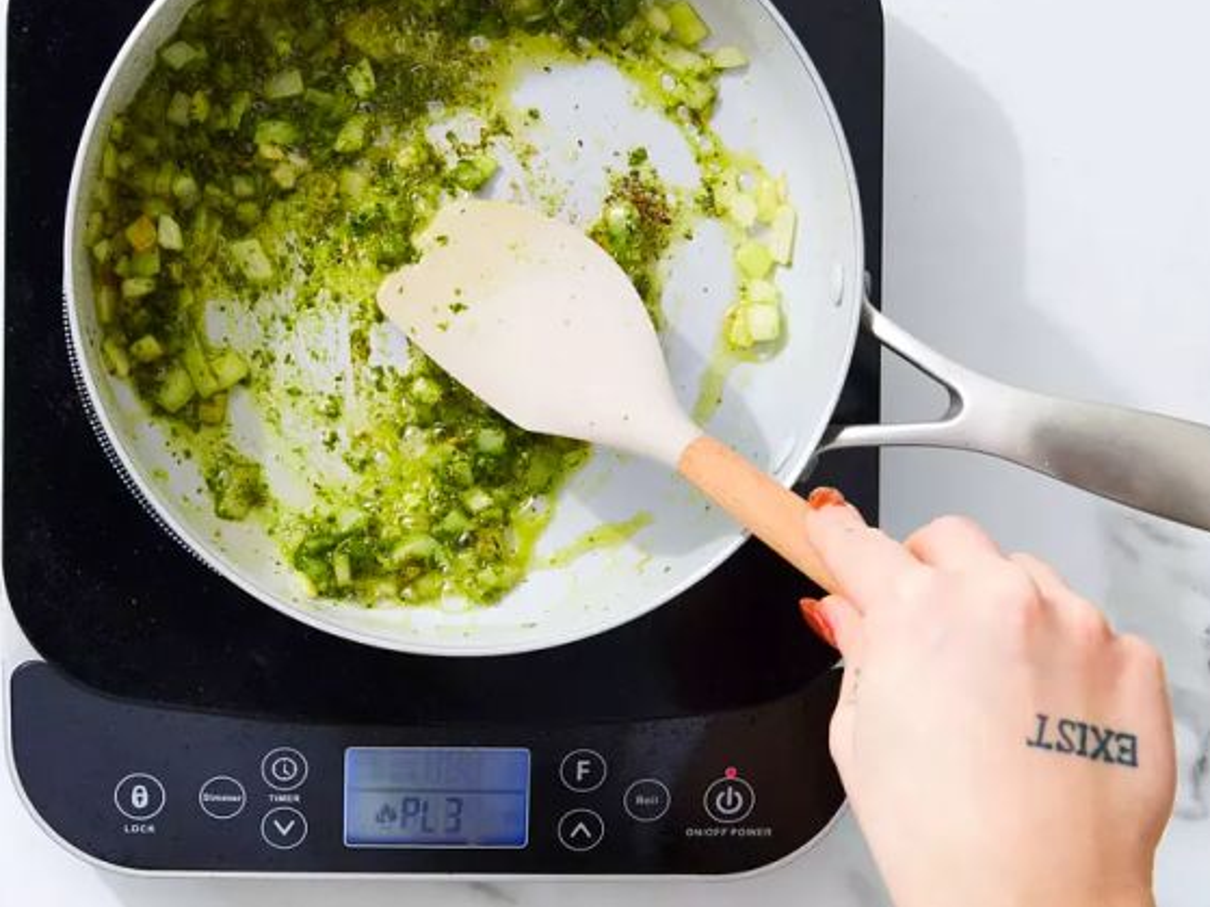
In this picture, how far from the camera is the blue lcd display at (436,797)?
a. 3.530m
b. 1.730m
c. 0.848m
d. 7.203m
c.
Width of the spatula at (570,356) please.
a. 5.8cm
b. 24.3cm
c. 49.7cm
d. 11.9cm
a.
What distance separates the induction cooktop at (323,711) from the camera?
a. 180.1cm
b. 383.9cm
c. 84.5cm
c.
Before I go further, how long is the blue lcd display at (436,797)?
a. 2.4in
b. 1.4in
a.
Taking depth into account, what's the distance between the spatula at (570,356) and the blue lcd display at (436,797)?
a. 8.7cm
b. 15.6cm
b.
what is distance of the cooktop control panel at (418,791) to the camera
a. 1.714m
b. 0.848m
b.
